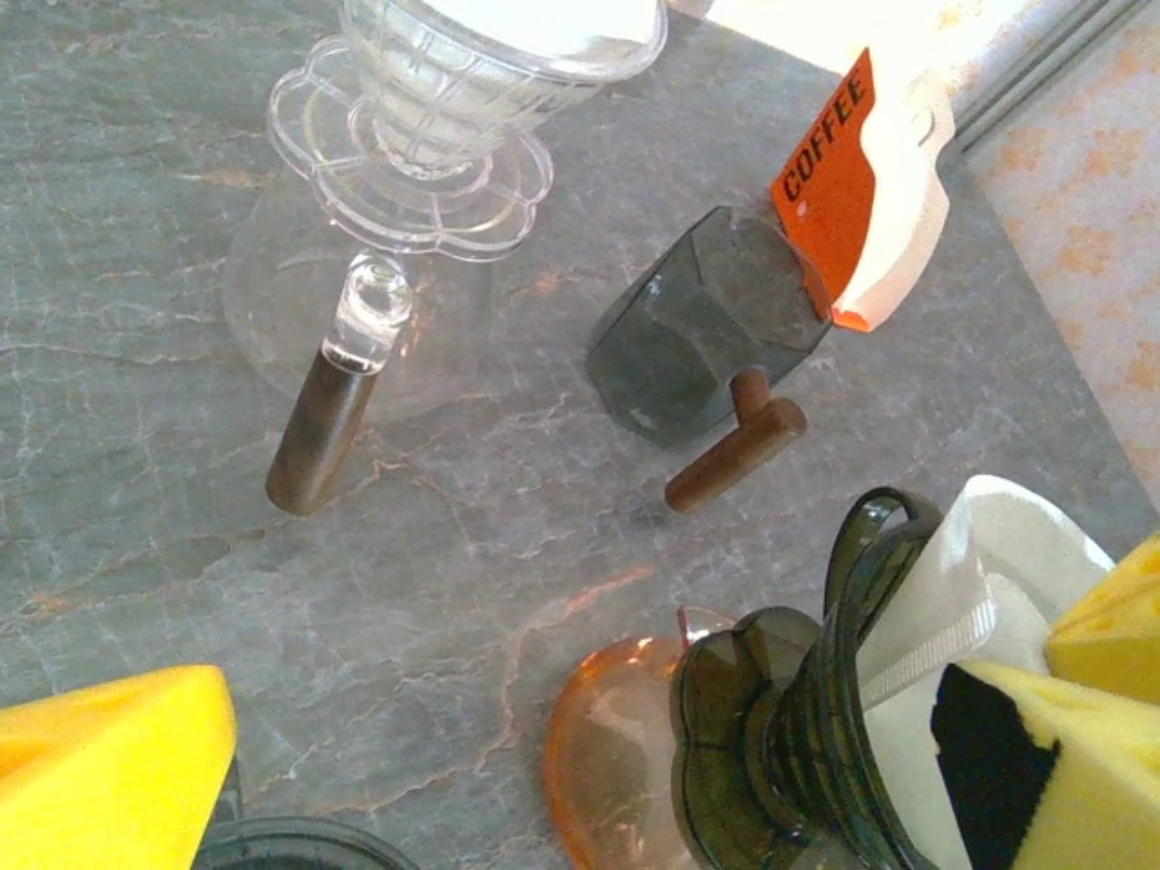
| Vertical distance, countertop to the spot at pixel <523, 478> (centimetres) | 0.0 |
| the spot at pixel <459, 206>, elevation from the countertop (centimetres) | 11.5 |
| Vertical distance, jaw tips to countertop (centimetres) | 19.4 |
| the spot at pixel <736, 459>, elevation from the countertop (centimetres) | 6.3 |
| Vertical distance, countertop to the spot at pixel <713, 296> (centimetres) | 9.4 |
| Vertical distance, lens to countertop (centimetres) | 28.3 |
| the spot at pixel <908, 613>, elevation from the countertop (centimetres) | 17.1 |
